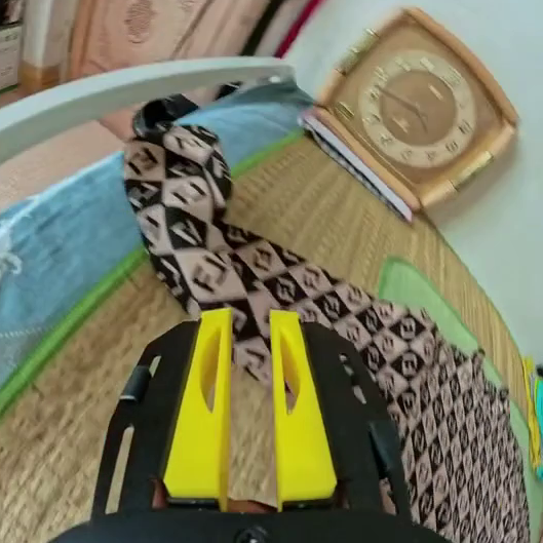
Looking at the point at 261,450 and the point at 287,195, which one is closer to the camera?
the point at 261,450

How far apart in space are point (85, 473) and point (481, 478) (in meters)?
0.63

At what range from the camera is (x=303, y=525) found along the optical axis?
42 millimetres

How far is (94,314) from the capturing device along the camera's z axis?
8.47 inches

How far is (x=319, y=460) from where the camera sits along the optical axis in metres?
0.06

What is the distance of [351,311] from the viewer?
365mm

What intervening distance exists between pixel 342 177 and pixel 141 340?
1.668ft

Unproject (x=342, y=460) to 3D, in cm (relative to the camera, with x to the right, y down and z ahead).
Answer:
(1.9, 4.7, 6.2)

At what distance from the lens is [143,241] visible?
27.2cm

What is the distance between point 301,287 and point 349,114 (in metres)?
0.50

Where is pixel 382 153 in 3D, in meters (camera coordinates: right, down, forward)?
(0.261, -0.286, 0.644)

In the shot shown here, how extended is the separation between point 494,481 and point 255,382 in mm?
585

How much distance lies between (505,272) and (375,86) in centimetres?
62.2

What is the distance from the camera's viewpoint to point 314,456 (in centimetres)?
6.3

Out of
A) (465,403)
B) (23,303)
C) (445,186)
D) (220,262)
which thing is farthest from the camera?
(445,186)

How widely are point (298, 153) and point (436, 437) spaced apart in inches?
21.21

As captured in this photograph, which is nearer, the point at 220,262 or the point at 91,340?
the point at 91,340

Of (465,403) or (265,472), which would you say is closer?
(265,472)

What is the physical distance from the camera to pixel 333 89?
1.938 feet

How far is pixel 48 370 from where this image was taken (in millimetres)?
172

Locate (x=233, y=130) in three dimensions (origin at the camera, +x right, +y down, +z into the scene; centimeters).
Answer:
(-6.1, -24.1, 46.7)

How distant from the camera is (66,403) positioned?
0.17 metres

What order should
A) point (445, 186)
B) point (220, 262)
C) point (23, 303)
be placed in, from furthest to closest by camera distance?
point (445, 186)
point (220, 262)
point (23, 303)
